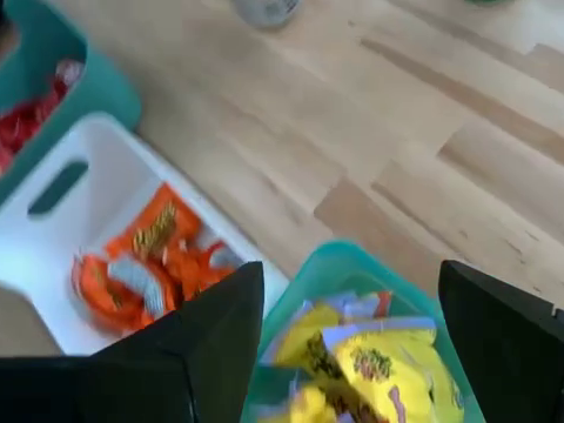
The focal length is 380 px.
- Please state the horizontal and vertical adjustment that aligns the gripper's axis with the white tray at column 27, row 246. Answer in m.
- left: 0.233m, down: 0.068m
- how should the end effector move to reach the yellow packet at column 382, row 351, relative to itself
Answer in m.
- right: 0.022m, down: 0.086m, forward: 0.069m
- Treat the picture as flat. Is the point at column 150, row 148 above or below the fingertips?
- above
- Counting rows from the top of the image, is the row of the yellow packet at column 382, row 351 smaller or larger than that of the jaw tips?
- larger
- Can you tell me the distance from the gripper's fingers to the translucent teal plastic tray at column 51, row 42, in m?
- around 0.410m
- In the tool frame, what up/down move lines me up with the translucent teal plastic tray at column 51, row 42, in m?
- up: 0.080m
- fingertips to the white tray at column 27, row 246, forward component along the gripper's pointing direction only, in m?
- around 0.161m
